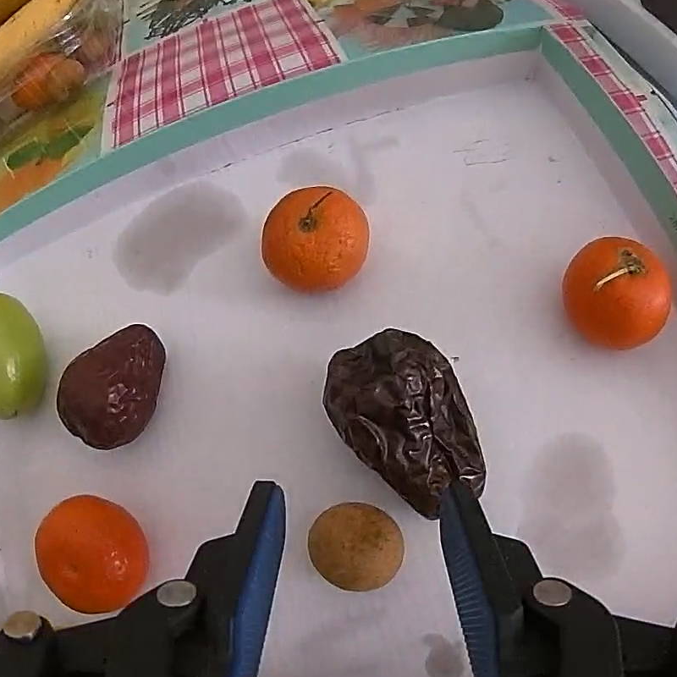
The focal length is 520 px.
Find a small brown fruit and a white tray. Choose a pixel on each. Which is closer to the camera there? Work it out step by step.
Small brown fruit: at (356, 547), depth ≈ 13.4 cm
White tray: at (530, 188), depth ≈ 18.5 cm
Comparison: 13.4 < 18.5
Answer: small brown fruit
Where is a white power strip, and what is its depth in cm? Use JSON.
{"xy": [648, 27], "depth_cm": 19.0}
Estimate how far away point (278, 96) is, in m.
0.19
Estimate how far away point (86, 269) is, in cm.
20.5
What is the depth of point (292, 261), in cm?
16.3
